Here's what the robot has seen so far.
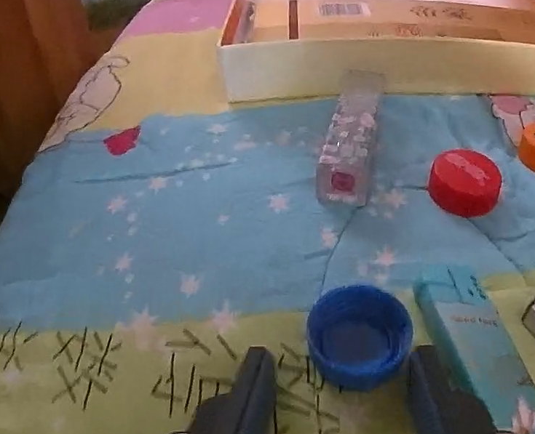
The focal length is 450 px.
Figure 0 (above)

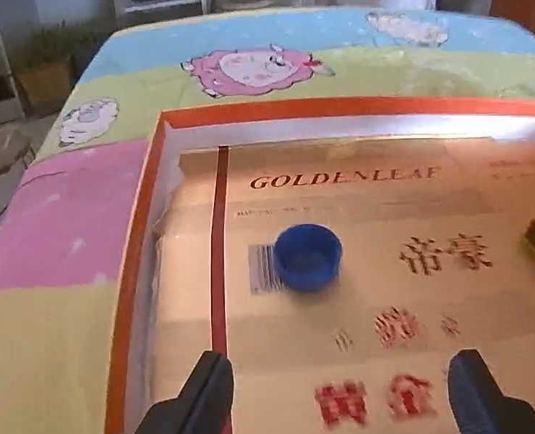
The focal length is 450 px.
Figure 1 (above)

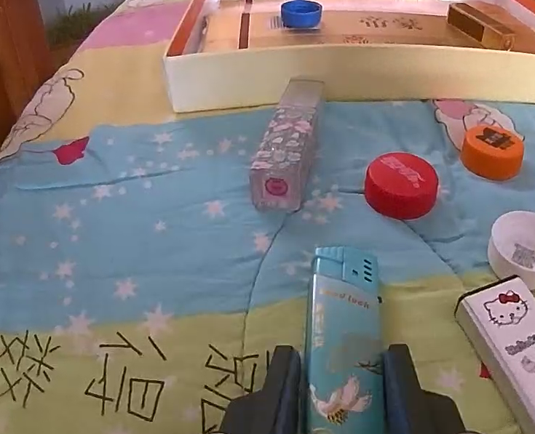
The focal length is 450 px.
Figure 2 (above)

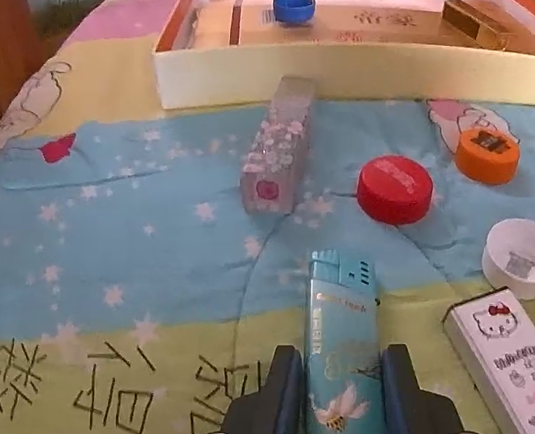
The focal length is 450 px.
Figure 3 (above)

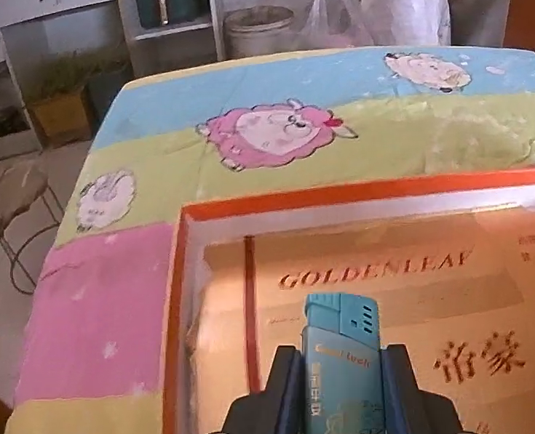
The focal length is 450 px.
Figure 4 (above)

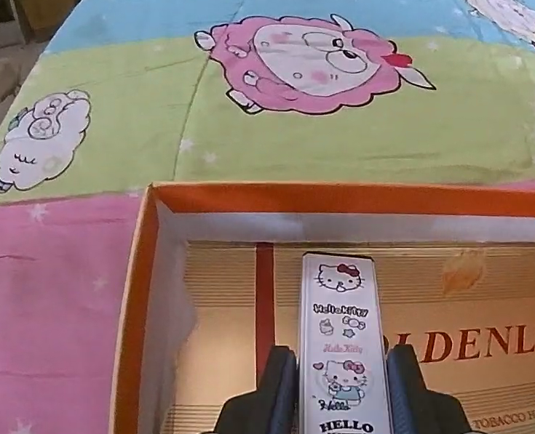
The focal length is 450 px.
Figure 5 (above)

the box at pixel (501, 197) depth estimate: 6 in.
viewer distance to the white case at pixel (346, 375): 5 in.
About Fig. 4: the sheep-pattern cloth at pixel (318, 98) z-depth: 17 in.
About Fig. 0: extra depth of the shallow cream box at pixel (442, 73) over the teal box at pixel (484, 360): 4 in.
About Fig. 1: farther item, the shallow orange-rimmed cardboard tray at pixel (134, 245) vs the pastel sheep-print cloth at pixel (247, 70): The pastel sheep-print cloth.
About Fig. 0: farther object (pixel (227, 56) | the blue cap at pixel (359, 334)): Pixel (227, 56).
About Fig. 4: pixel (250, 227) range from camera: 11 in.
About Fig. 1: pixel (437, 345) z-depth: 7 in.
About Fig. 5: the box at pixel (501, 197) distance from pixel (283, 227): 3 in.
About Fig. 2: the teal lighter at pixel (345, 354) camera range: 5 in.
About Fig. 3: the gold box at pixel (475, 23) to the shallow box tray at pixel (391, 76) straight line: 5 in.
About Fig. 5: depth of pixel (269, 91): 9 in.
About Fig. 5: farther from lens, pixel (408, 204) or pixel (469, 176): Pixel (469, 176).
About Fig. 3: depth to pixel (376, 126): 8 in.
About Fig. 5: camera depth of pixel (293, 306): 6 in.
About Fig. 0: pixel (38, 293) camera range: 6 in.
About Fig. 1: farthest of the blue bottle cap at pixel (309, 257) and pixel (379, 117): Pixel (379, 117).
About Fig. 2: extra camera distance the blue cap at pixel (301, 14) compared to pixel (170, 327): 6 in.
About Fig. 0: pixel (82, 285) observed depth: 6 in.
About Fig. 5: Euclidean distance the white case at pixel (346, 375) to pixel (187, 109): 6 in.
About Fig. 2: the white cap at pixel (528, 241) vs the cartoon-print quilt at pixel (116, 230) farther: The cartoon-print quilt.
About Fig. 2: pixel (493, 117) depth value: 9 in.
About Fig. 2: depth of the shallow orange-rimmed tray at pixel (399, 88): 9 in.
